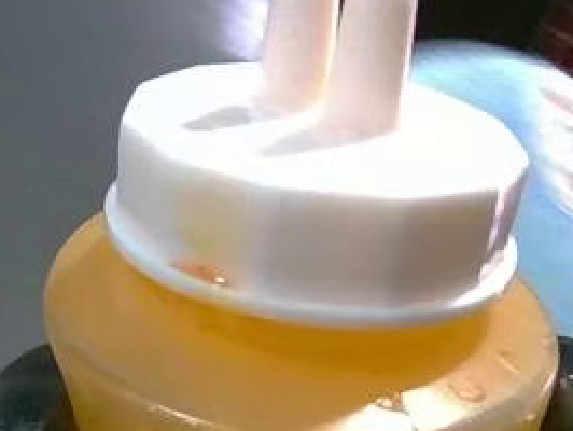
Can you tell how far the spot at (184, 427) is from the camera, in cm? Roughly 6.4 centimeters.
Please tell me the depth of the spot at (44, 378) as seen from the camera. Answer in cm. Roughly 7.3 centimeters.
how far is it the spot at (375, 281) to the spot at (44, 378)
Answer in cm. Roughly 3.1 centimeters.
The spot at (283, 52) — depth, in cm? Roughly 7.2 centimeters.
How far away does the spot at (231, 184) sit from the point where this was shot, in cm? Roughly 6.2 centimeters.
The spot at (91, 246) is how far from the camera, in cm? Roughly 7.8 centimeters.
Estimate the camera's range to the spot at (371, 22). Answer in cm. Roughly 6.8 centimeters.
